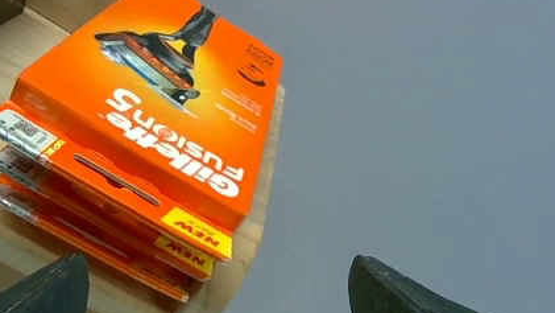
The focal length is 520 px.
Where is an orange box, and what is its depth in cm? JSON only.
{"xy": [161, 89], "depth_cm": 23.0}
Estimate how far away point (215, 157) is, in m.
0.212
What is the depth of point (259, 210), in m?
0.247
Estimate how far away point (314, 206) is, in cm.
48.2
